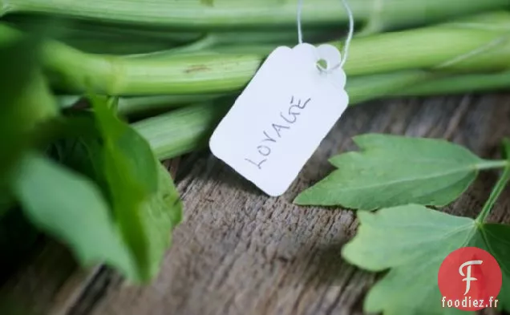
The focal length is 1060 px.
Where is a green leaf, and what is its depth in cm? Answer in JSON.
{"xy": [397, 174], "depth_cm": 29.0}
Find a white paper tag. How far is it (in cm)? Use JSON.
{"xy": [281, 117], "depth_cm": 29.0}
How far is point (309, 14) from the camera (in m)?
0.310
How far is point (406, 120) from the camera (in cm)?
33.3
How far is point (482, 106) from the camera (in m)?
0.341
